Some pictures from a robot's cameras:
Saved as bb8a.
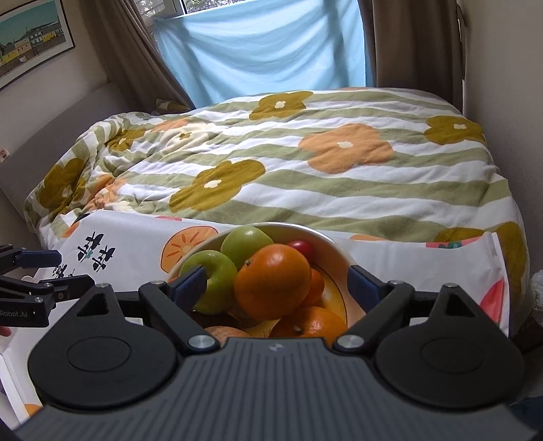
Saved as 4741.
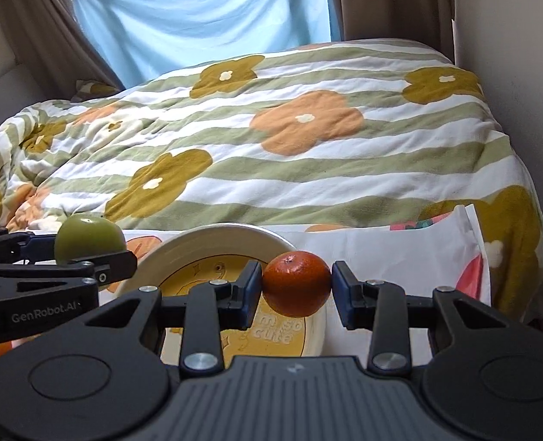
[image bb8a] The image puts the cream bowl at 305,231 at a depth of 244 mm.
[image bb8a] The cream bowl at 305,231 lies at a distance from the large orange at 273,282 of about 94 mm.
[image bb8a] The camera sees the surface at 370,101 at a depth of 895 mm.
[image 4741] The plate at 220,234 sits 309 mm from the camera.
